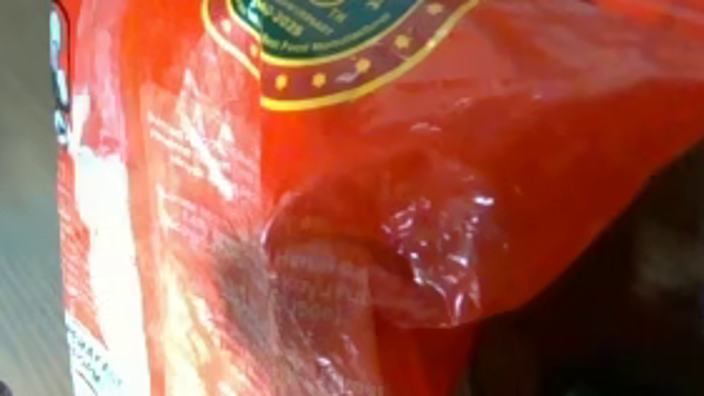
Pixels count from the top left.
The estimated depth of the spot at 284,91 from the camera is 3 inches.
Between the spot at 569,201 and the spot at 71,174, the one more in the foreground is the spot at 569,201.
The camera's distance to the spot at 697,61 comes out to 3 inches.
The distance of the spot at 569,201 from the spot at 284,91 is about 1 inch.
Looking through the camera, the spot at 702,339 is about 3 inches away.
Checking the spot at 454,186 against the spot at 101,83, the farther from the camera turns out to be the spot at 101,83.
The distance from the spot at 101,83 to the spot at 697,61 is 3 inches.
